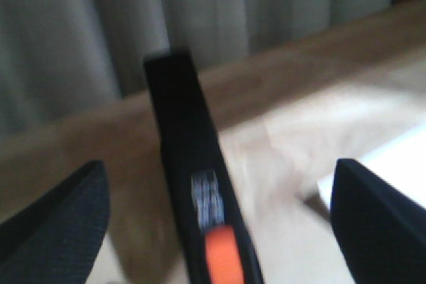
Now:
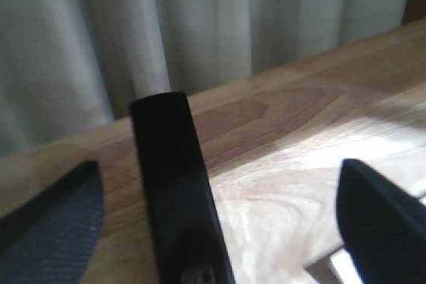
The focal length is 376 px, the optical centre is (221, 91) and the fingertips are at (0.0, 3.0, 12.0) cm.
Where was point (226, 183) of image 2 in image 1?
[228, 139]
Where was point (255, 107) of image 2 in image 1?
[251, 81]
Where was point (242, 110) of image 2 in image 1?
[240, 84]
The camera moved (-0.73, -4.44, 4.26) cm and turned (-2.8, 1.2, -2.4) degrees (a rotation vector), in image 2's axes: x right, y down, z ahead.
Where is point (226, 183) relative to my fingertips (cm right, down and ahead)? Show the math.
In image 1: (228, 139)
Lens distortion: small
Without the rotation = (228, 139) rotated by (2.8, -1.2, 2.4) degrees = (218, 121)
Parallax in y = 121 - 183 = -62 px
Pixels from centre = 121 - 91 = 30 px
Depth = (focal length · move down - pixels from centre · move ahead) / parallax = (376 · (-4.44) - 30 · 4.26) / (-62) = (-1669.44 - 127.8) / (-62) = -1797.24 / (-62) = 29.0 cm
Right of the camera = (x - centre x) · depth / focal length = (226 - 221) · 29.0 / 376 = 0.4 cm
Down from the camera = (y - centre y) · depth / focal length = (183 - 91) · 29.0 / 376 = 7.1 cm
From the fingertips = (right, down, depth) - fingertips = (0.4, 7.1, 29.0) - (0.0, 3.0, 12.0) = (0.4, 4.1, 17.0) cm
Is that point where the fingertips would close? no
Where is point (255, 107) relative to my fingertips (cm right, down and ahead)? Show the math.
In image 1: (251, 81)
Lens distortion: small
Without the rotation = (251, 81) rotated by (2.8, -1.2, 2.4) degrees = (244, 64)
Parallax in y = 64 - 107 = -43 px
Pixels from centre = 64 - 91 = -27 px
Depth = (focal length · move down - pixels from centre · move ahead) / parallax = (376 · (-4.44) - (-27) · 4.26) / (-43) = (-1669.44 - (-115.02)) / (-43) = -1554.42 / (-43) = 36.1 cm
Right of the camera = (x - centre x) · depth / focal length = (255 - 221) · 36.1 / 376 = 3.3 cm
Down from the camera = (y - centre y) · depth / focal length = (107 - 91) · 36.1 / 376 = 1.5 cm
From the fingertips = (right, down, depth) - fingertips = (3.3, 1.5, 36.1) - (0.0, 3.0, 12.0) = (3.3, -1.5, 24.1) cm
Is that point where the fingertips would close? no
